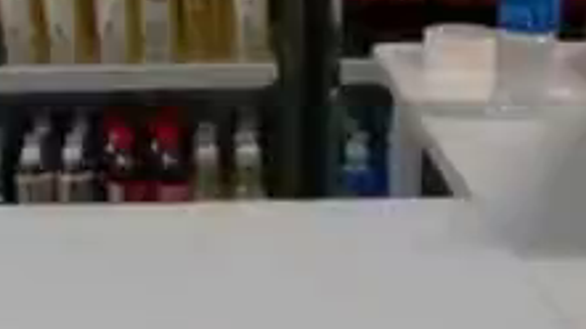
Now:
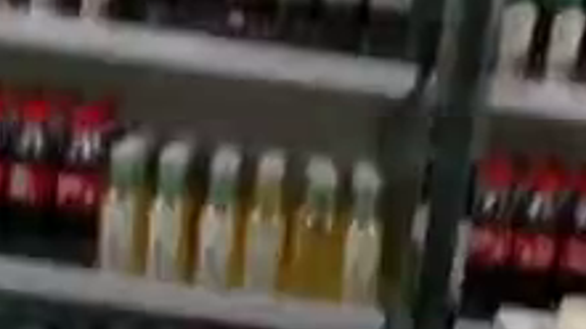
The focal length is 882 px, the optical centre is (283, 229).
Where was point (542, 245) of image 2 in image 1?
out of view
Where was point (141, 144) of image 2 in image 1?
out of view
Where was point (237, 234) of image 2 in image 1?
[131, 8]
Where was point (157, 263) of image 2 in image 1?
[60, 48]
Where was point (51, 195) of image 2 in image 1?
out of view
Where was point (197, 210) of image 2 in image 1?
out of view
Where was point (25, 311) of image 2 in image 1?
out of view
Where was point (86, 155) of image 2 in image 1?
out of view
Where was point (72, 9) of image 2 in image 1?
out of view
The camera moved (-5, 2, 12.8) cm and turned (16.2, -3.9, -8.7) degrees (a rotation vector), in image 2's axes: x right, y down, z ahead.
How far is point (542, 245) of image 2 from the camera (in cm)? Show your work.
Same point in image 1: out of view, so can't triangulate
Estimated depth ≈ 129.9 cm
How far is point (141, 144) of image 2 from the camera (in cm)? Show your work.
Same point in image 1: out of view, so can't triangulate
Estimated depth ≈ 133.9 cm
